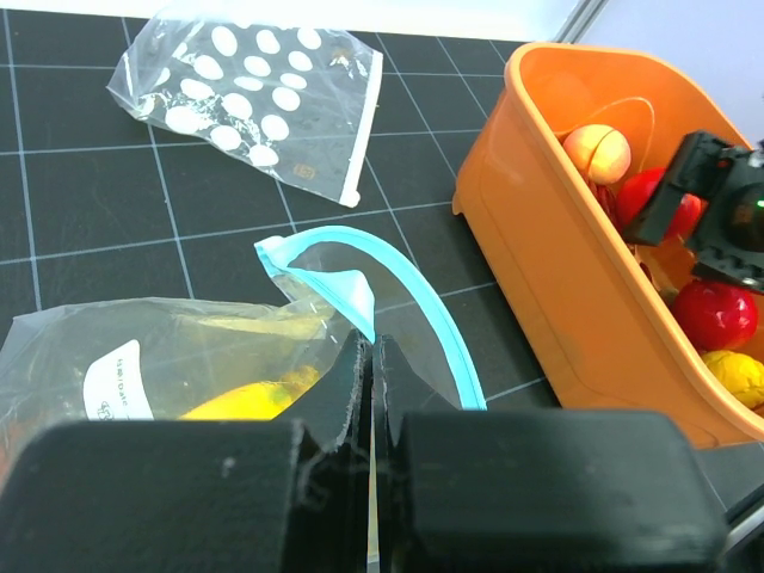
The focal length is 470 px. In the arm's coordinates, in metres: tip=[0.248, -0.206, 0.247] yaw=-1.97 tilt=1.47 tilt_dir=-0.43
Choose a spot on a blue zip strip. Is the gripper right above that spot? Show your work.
Blue zip strip: pixel (277, 251)
Going straight down, the gripper lands at: (273, 485)
Error right in the picture ≈ -0.032 m
Error up in the picture ≈ 0.057 m
Picture right, in the arm's axes = (cos(yaw), sin(yaw)) = (cos(-1.97), sin(-1.97)) = (-0.389, -0.921)
Picture up, in the arm's axes = (-sin(yaw), cos(yaw)) = (0.921, -0.389)
Move = error right × picture right + error up × picture up = -0.032 × (-0.389, -0.921) + 0.057 × (0.921, -0.389) = (0.065, 0.007) m
Goal = tip + move = (0.248, -0.206) + (0.065, 0.007) = (0.313, -0.199) m
Distance to move = √(0.065² + 0.007²) = 0.065 m
Lined up (within 0.02 m)? 0.065 ≥ 0.02, so no
